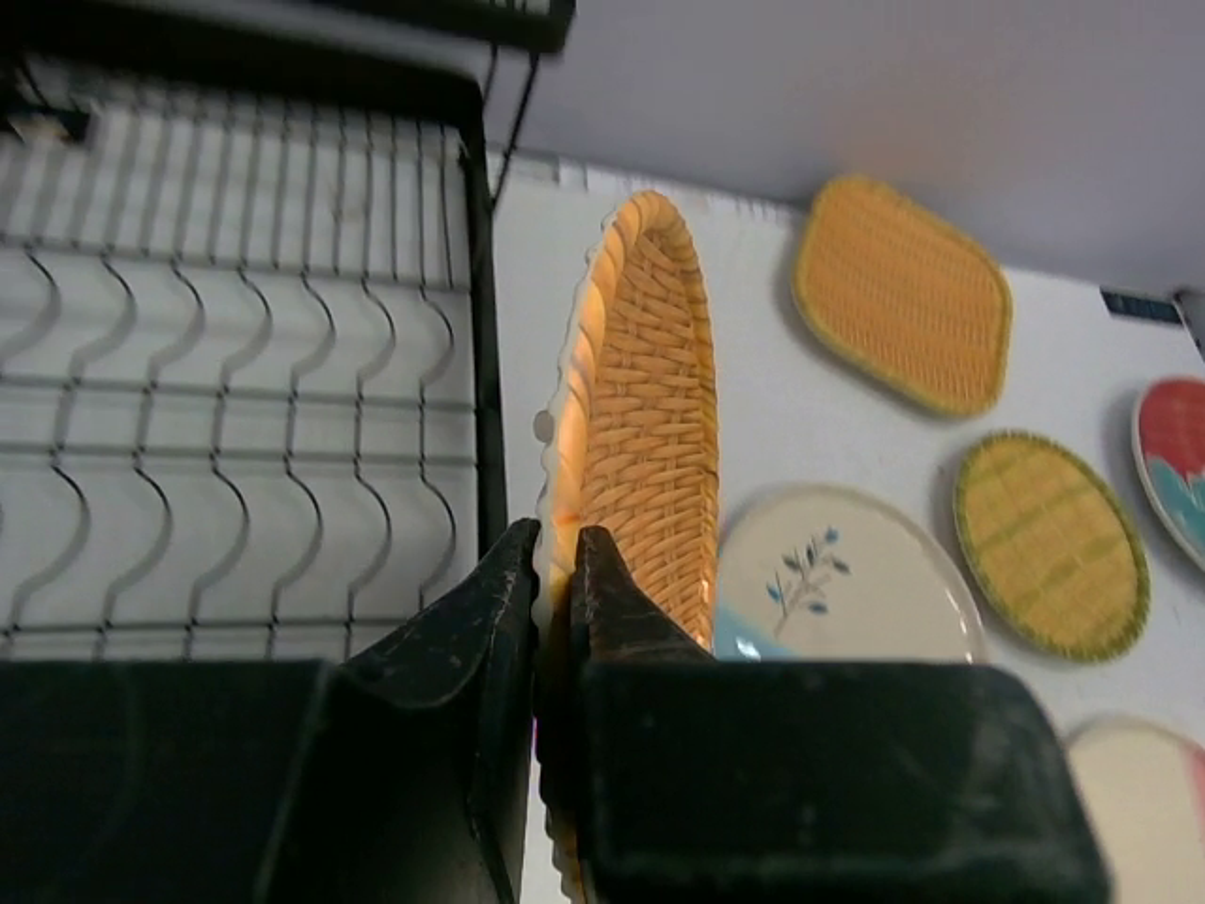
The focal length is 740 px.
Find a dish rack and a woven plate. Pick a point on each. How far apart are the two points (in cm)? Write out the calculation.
Dish rack: at (253, 405), depth ≈ 39.8 cm
Woven plate: at (897, 290), depth ≈ 61.2 cm
Offset across the image ≈ 45.2 cm
Depth offset = 61.2 − 39.8 = 21.4 cm
Straight-line distance = √(offset across the image² + depth offset²) = √(45.2² + 21.4²) = 50.0 cm
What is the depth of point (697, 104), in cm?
55.3
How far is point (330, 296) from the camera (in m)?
0.444
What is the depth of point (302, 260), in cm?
44.8
